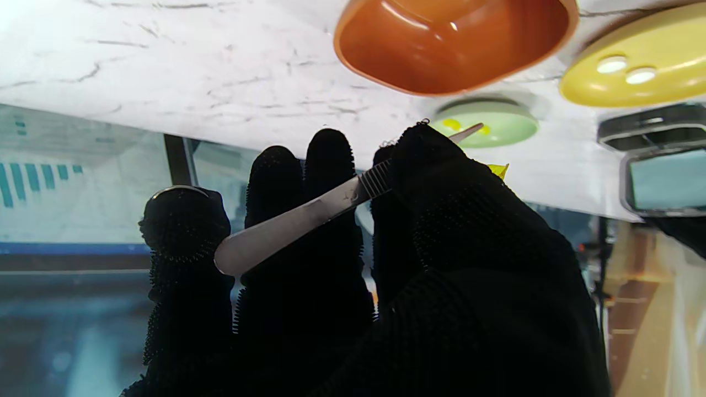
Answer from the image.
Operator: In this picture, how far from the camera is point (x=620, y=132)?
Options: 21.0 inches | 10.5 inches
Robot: 10.5 inches
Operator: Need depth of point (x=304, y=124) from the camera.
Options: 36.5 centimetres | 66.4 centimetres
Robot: 36.5 centimetres
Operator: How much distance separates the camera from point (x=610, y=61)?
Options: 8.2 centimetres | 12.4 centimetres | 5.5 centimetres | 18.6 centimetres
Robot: 18.6 centimetres
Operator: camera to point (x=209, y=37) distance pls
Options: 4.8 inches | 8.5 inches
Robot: 8.5 inches
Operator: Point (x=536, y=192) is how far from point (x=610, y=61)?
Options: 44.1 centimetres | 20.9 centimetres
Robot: 44.1 centimetres
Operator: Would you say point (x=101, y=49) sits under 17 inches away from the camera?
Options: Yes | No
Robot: Yes
